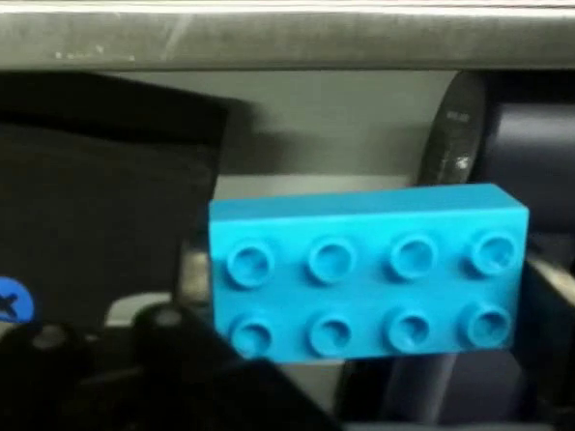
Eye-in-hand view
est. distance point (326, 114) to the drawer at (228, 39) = 103 millimeters.
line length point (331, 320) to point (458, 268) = 29 millimeters.
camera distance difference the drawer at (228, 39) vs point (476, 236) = 24 millimeters.
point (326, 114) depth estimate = 273 millimeters.
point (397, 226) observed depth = 149 millimeters.
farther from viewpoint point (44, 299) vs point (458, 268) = Point (44, 299).
